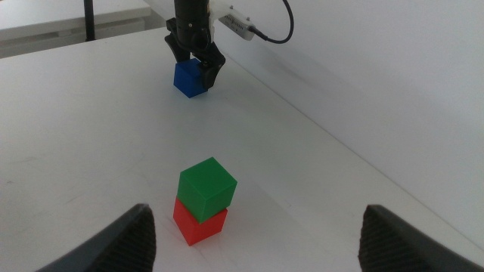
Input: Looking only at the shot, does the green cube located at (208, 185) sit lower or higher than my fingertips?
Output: higher
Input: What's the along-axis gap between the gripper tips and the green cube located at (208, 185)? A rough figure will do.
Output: about 26 cm
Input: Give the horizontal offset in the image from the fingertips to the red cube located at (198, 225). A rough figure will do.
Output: left by 6 cm
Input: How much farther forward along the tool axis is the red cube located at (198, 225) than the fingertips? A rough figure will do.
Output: about 27 cm
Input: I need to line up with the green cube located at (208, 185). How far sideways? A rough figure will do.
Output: left by 5 cm
